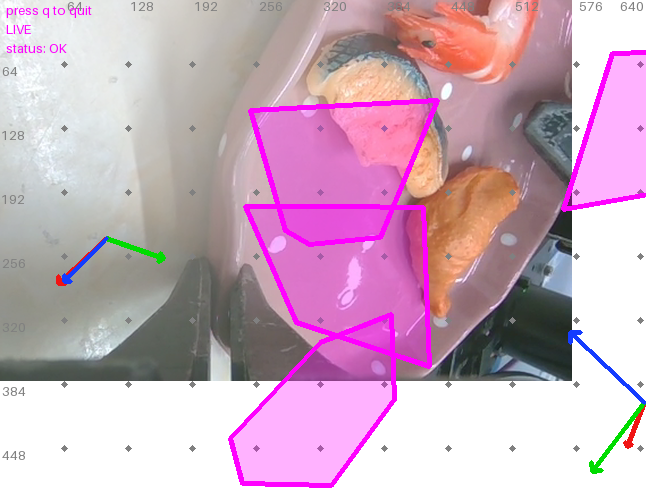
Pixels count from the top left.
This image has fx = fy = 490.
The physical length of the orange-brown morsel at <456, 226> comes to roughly 5.3 centimetres.
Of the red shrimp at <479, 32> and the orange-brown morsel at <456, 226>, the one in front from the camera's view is the red shrimp.
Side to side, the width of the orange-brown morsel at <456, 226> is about 3.1 centimetres.
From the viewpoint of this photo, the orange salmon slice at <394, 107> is 14.1 centimetres away.
